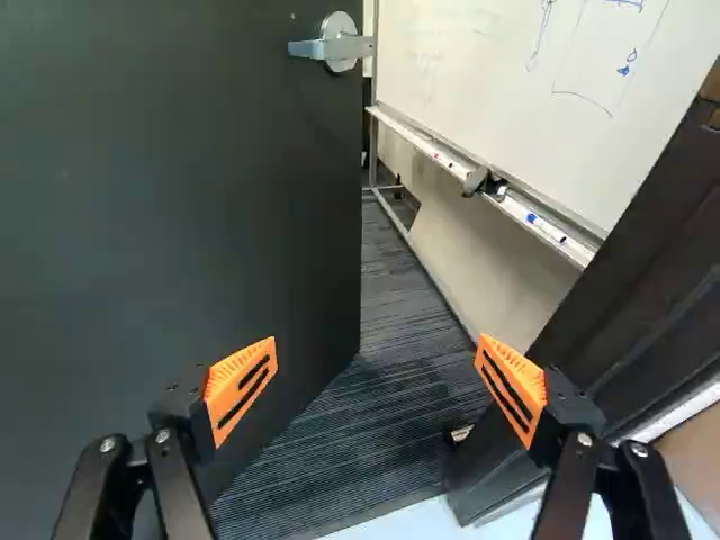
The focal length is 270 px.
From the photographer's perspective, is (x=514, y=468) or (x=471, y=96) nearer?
(x=514, y=468)

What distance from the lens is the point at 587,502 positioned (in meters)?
0.083

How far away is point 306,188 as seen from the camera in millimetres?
535

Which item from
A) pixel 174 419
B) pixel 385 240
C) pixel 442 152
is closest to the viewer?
pixel 174 419

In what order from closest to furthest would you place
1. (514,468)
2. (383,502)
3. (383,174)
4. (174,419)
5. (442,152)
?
1. (174,419)
2. (514,468)
3. (383,502)
4. (442,152)
5. (383,174)

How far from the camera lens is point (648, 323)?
241mm

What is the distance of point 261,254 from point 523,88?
2.551 feet

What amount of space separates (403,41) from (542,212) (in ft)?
3.868

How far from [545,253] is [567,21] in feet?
1.858

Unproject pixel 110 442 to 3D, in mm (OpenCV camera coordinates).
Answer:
(-101, 62, 102)

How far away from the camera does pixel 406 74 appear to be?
50.96 inches

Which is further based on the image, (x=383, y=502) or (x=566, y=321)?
(x=383, y=502)

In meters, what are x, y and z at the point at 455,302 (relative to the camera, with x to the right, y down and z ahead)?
(0.420, 0.091, 1.322)

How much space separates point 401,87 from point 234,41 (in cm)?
130.3

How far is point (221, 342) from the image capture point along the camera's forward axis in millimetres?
547

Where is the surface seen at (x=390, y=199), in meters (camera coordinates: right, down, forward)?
(0.179, -0.708, 2.266)

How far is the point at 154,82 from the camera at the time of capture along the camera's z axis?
295 millimetres

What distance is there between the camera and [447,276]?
4.641 feet

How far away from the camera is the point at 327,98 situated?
47.6 centimetres

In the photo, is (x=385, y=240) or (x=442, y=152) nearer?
(x=442, y=152)

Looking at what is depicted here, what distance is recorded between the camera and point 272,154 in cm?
44.7

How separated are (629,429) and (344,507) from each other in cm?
78.2

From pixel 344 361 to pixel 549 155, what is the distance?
3.052ft
